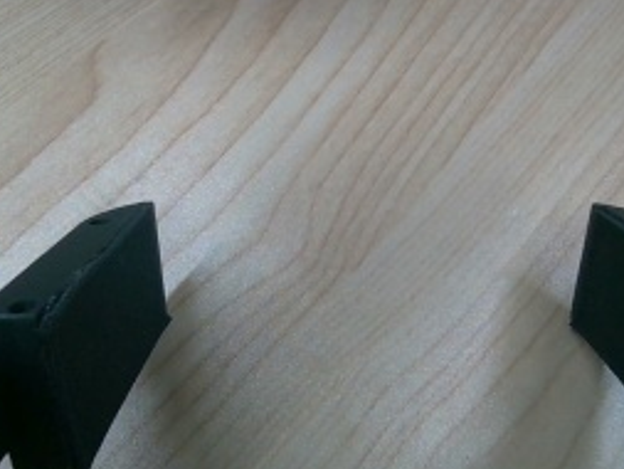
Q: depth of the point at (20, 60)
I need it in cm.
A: 13.1 centimetres.
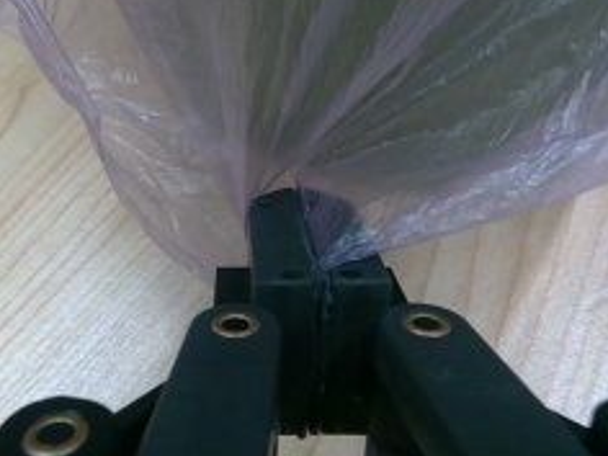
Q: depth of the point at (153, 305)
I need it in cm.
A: 13.0 centimetres.
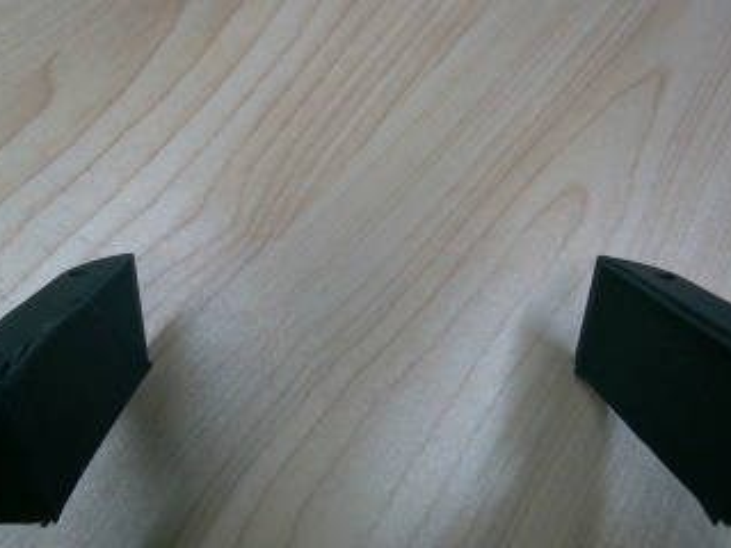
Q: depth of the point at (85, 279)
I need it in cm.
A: 7.6 centimetres.
